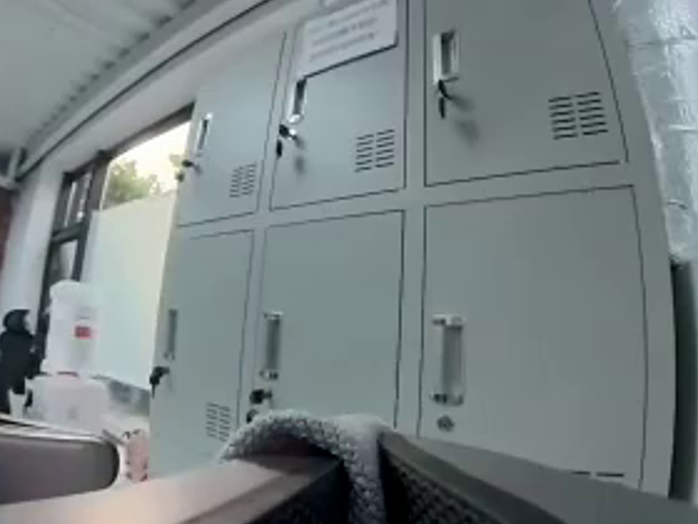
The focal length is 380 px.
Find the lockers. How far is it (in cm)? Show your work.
Pixel: (439, 250)
Edges: (427, 330), (639, 330)
Span in pixels = 639 - 427 = 212 px
Real span ≈ 24.8 cm
Distance = focal length * real span / span in pixels = 380 * 24.8 / 212 = 44.5 cm
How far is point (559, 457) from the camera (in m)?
0.364
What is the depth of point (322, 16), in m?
0.725
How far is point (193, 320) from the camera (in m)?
0.677
